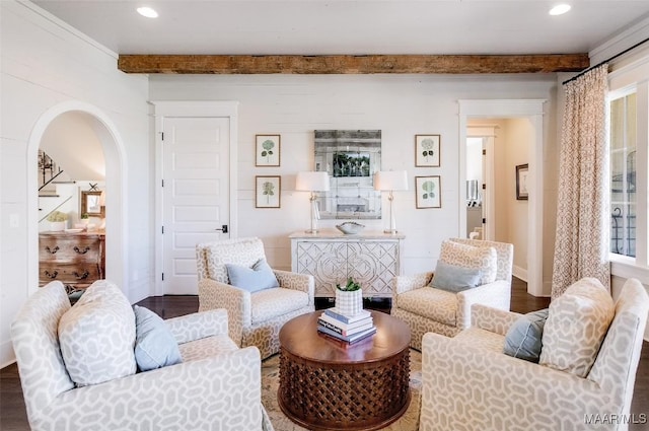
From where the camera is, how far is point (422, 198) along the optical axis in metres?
4.52

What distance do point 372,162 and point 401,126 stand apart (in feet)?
1.95

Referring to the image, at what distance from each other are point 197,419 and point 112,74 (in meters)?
3.96

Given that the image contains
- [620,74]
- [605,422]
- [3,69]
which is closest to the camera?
[605,422]

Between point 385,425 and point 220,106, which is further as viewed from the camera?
point 220,106

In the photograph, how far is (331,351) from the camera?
77.2 inches

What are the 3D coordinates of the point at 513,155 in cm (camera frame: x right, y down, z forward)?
(298, -94, 556)

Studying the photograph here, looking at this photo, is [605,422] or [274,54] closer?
[605,422]

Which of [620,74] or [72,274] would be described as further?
[72,274]

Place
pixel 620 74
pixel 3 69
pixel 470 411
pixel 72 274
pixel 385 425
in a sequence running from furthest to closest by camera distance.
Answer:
pixel 72 274 → pixel 620 74 → pixel 3 69 → pixel 385 425 → pixel 470 411

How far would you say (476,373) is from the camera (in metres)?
1.50

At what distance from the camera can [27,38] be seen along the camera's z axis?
2898 mm

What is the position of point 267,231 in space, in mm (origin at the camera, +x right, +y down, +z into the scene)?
(-745, 211, 4586)

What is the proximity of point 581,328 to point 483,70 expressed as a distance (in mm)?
3512

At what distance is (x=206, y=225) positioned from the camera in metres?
4.56

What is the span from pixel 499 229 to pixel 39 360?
6246 millimetres

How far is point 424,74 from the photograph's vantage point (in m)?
4.39

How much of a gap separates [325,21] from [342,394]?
10.1 feet

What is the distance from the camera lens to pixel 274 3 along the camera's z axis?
2926mm

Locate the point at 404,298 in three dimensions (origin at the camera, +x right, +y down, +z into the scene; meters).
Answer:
(0.66, 0.69, 2.93)

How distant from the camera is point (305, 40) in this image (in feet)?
11.9

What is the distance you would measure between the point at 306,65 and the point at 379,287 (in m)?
2.66

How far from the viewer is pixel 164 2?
115 inches
